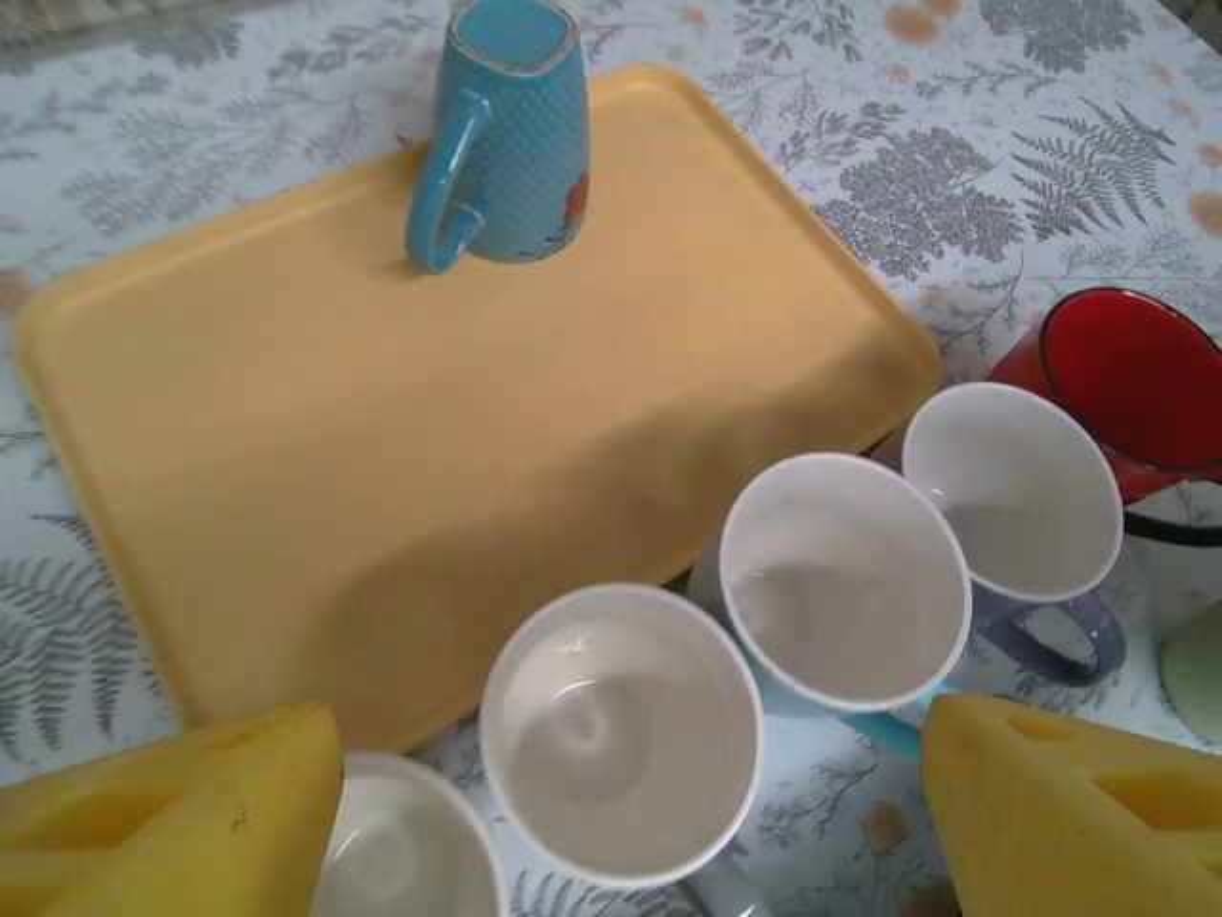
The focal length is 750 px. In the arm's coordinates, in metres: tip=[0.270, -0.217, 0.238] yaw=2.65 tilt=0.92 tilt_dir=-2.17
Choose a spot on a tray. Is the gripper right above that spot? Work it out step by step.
Tray: at (340, 459)
Where the gripper would land: (552, 799)
Offset right in the image ≈ -0.099 m
Offset up in the image ≈ 0.139 m
Image right, in the arm's axes = (cos(yaw), sin(yaw)) = (cos(2.65), sin(2.65)) = (-0.882, 0.472)
Image up, in the arm's axes = (-sin(yaw), cos(yaw)) = (-0.472, -0.882)
Move = offset right · image right + offset up · image up = -0.099 · (-0.882, 0.472) + 0.139 · (-0.472, -0.882) = (0.022, -0.169) m
Target = tip + move = (0.270, -0.217) + (0.022, -0.169) = (0.292, -0.386) m
Distance to move = √(0.022² + (-0.169)²) = 0.170 m
Lined up (within 0.02 m)? 0.170 ≥ 0.02, so no
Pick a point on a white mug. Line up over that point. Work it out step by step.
White mug: at (621, 721)
Where the gripper would land: (552, 799)
Offset right in the image ≈ 0.026 m
Offset up in the image ≈ 0.029 m
Image right, in the arm's axes = (cos(yaw), sin(yaw)) = (cos(2.65), sin(2.65)) = (-0.882, 0.472)
Image up, in the arm's axes = (-sin(yaw), cos(yaw)) = (-0.472, -0.882)
Move = offset right · image right + offset up · image up = 0.026 · (-0.882, 0.472) + 0.029 · (-0.472, -0.882) = (-0.037, -0.013) m
Target = tip + move = (0.270, -0.217) + (-0.037, -0.013) = (0.233, -0.230) m
Distance to move = √((-0.037)² + (-0.013)²) = 0.039 m
Already lined up (within 0.02 m)? 0.039 ≥ 0.02, so no
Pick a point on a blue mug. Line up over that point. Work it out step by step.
Blue mug: at (503, 190)
Where the gripper would land: (552, 799)
Offset right in the image ≈ -0.034 m
Offset up in the image ≈ 0.254 m
Image right, in the arm's axes = (cos(yaw), sin(yaw)) = (cos(2.65), sin(2.65)) = (-0.882, 0.472)
Image up, in the arm's axes = (-sin(yaw), cos(yaw)) = (-0.472, -0.882)
Move = offset right · image right + offset up · image up = -0.034 · (-0.882, 0.472) + 0.254 · (-0.472, -0.882) = (-0.090, -0.240) m
Target = tip + move = (0.270, -0.217) + (-0.090, -0.240) = (0.180, -0.457) m
Distance to move = √((-0.090)² + (-0.240)²) = 0.256 m
Already lined up (within 0.02 m)? 0.256 ≥ 0.02, so no
